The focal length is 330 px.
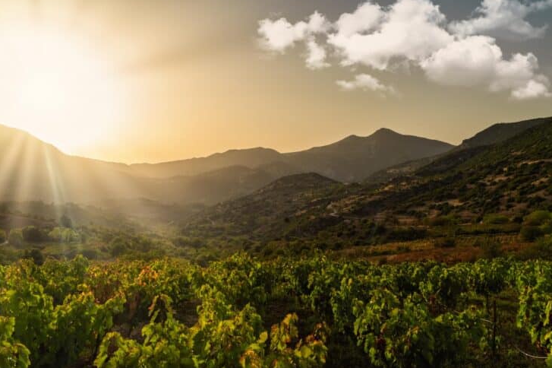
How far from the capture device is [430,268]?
921 inches

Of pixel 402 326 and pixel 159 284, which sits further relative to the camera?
pixel 159 284

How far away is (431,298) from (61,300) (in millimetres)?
19891

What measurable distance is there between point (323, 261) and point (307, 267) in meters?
1.93

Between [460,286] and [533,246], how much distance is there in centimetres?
3674

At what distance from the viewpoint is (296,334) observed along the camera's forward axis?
7164 mm

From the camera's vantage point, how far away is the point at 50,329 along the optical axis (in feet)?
30.0

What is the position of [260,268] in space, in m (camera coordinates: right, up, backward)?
(-0.97, -5.42, -20.98)

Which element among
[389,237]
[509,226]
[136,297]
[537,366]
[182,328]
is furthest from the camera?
[389,237]

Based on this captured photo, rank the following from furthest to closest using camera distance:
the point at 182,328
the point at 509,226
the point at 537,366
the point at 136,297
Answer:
the point at 509,226, the point at 136,297, the point at 537,366, the point at 182,328

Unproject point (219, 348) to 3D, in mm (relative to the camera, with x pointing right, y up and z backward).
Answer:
(-1175, -3398, -6765)

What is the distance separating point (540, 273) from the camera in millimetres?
18416

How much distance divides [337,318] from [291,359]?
330 inches

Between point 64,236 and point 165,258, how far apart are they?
51045mm

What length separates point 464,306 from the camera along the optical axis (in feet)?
66.6

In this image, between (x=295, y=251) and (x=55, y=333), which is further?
(x=295, y=251)

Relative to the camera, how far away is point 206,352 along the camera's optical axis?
6.93 metres

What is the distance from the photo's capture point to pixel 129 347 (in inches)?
269

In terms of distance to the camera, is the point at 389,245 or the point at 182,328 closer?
the point at 182,328

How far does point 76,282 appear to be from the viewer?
1799 cm

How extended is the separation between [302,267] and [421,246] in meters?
46.3

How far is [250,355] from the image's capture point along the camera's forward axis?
224 inches

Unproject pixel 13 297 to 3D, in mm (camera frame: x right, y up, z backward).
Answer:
(-7376, -3194, -9144)
